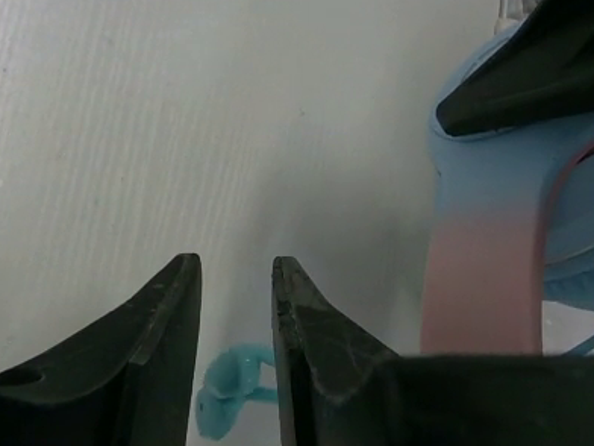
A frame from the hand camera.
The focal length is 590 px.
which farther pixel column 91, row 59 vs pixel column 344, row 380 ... pixel column 91, row 59
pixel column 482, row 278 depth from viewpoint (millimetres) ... 141
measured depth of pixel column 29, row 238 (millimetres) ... 204
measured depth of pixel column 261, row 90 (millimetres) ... 266
